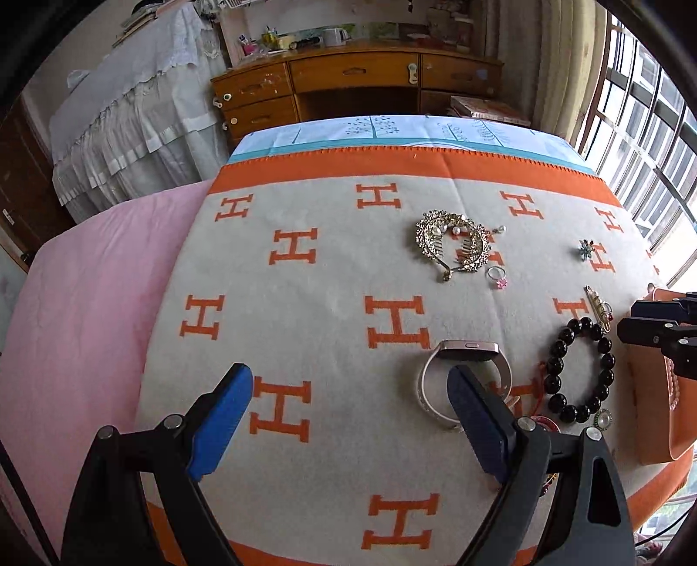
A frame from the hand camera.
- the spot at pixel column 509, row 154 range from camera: 31.2 centimetres.
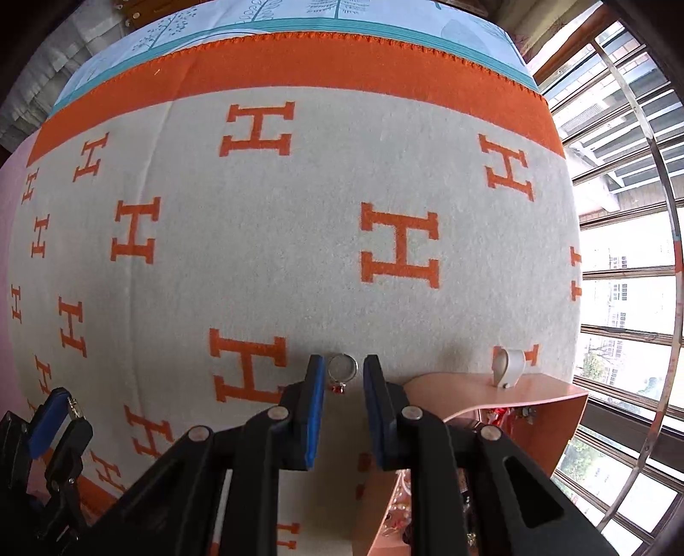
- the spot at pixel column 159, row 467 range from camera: 4.7 centimetres.
